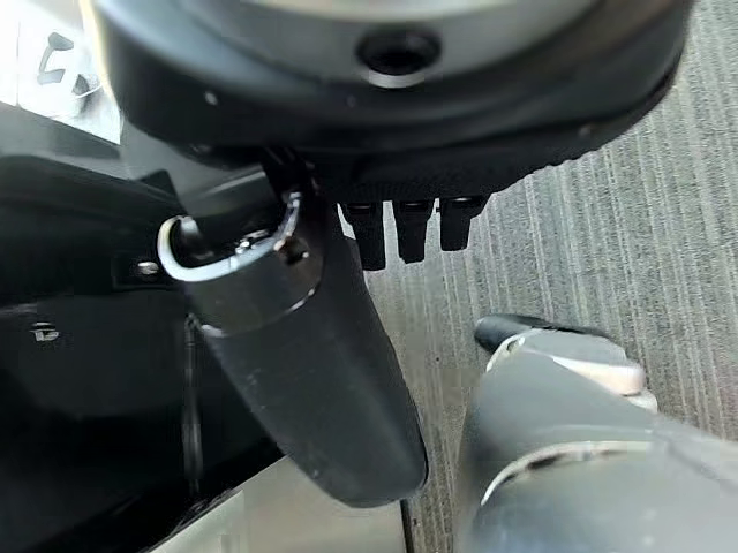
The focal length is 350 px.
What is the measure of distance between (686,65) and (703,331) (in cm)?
38.8

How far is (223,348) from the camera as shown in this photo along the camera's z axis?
0.228ft

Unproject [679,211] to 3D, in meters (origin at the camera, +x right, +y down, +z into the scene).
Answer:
(0.451, -0.110, 0.501)

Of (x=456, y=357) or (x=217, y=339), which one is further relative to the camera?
(x=456, y=357)

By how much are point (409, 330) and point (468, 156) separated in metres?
0.591

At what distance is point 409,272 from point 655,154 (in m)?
0.407

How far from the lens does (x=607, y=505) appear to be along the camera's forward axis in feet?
0.413

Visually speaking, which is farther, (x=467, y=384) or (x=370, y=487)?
(x=467, y=384)

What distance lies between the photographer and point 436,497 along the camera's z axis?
0.611 m

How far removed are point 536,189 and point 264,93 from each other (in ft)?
2.002

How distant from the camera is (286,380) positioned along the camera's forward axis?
0.248 ft

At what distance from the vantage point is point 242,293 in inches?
2.48

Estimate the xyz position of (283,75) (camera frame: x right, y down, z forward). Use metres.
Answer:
(-0.011, -0.028, 0.046)

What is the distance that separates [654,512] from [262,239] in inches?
6.27

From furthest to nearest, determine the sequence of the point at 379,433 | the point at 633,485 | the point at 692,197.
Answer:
the point at 692,197 → the point at 633,485 → the point at 379,433

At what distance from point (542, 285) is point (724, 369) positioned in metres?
0.259

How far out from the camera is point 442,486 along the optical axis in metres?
0.608

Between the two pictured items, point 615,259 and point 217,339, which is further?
point 615,259

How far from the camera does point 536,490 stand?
0.129 m

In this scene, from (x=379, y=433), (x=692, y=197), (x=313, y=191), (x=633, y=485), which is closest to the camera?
(x=313, y=191)

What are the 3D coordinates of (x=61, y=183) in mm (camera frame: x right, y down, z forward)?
(-139, -47, 159)

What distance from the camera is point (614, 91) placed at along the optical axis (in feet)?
0.166

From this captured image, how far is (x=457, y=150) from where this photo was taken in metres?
0.060
